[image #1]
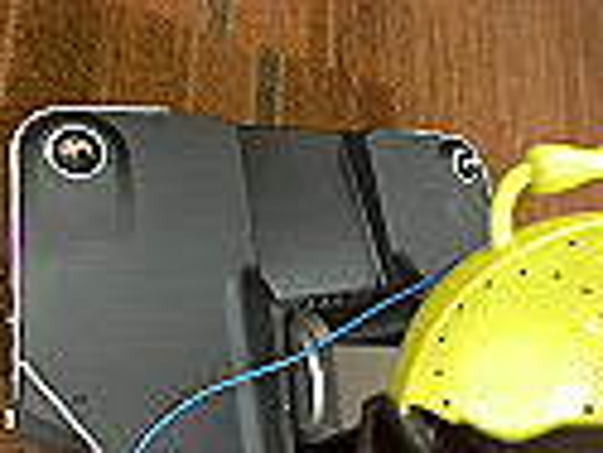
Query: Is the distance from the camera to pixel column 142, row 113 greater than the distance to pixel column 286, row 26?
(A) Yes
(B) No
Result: B
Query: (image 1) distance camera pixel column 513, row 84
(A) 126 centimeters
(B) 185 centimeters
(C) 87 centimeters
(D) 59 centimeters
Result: A
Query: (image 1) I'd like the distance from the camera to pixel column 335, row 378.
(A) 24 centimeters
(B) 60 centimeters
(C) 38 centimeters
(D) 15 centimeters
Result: C
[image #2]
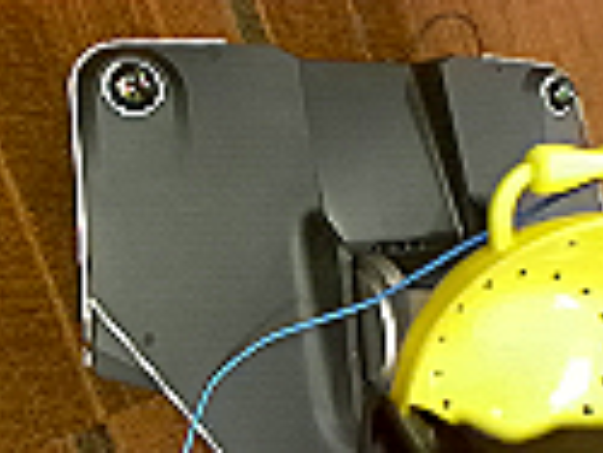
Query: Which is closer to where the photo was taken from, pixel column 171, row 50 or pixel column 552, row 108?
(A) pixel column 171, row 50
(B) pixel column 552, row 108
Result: A
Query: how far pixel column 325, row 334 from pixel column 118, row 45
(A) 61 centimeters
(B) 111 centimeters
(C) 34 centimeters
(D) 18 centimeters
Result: C
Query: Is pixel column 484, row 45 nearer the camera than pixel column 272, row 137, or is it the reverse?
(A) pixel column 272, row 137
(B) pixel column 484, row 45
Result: A
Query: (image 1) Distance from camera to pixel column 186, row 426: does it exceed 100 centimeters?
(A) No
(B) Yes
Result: A
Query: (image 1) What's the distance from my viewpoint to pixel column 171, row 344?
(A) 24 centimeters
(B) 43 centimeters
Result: B
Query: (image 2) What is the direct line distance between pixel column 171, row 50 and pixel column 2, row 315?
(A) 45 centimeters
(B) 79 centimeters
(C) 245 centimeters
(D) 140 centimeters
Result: A
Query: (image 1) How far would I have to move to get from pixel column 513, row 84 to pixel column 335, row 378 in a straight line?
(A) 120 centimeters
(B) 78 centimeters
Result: A
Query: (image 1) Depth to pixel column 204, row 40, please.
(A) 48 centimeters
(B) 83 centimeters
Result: B
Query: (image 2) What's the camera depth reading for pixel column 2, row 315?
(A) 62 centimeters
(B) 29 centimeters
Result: A
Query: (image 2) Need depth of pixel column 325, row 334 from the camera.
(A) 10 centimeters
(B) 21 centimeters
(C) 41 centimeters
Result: C
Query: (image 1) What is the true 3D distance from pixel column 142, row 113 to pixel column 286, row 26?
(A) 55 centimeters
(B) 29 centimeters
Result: A
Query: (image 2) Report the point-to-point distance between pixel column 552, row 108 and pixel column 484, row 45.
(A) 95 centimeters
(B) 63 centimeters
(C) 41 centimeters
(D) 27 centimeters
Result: C
